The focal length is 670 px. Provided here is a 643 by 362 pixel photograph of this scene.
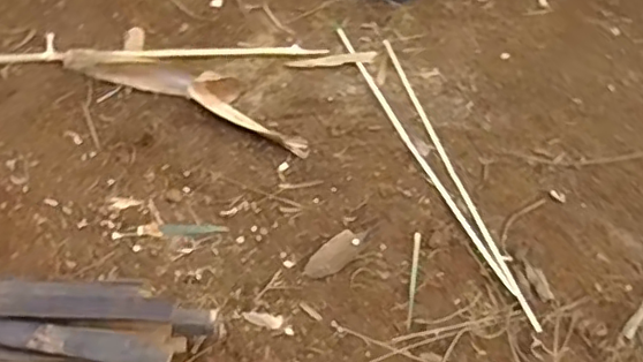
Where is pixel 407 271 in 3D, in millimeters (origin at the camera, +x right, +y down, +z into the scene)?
(138, 146, 1081)

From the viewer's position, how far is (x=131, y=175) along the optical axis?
121.5cm

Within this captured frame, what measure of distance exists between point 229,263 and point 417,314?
316 millimetres

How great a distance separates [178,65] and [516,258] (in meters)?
0.756

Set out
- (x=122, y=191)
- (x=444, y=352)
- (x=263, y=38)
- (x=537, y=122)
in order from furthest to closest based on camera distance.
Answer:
(x=263, y=38), (x=537, y=122), (x=122, y=191), (x=444, y=352)

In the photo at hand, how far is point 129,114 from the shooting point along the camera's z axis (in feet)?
4.320

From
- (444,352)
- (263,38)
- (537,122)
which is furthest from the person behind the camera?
(263,38)

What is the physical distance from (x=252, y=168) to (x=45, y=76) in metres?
0.475

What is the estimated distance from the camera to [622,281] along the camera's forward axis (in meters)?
1.091

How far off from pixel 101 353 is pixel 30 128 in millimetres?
578

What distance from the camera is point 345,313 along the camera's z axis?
40.84 inches

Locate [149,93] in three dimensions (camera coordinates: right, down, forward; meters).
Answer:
(-0.343, -0.173, 1.342)

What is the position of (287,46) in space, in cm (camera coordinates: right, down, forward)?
(-7.3, -28.8, 144.2)

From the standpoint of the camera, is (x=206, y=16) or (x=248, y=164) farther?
(x=206, y=16)

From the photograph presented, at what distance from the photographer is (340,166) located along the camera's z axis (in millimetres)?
1249

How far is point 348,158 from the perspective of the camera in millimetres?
1265

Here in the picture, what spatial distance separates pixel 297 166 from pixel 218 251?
9.17 inches

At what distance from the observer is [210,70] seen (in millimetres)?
1334

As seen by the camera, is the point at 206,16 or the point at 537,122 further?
the point at 206,16

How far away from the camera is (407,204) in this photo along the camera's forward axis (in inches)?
45.81

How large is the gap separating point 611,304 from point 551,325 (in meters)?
0.123

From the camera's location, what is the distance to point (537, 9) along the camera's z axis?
1.595m

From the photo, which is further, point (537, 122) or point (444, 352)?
point (537, 122)
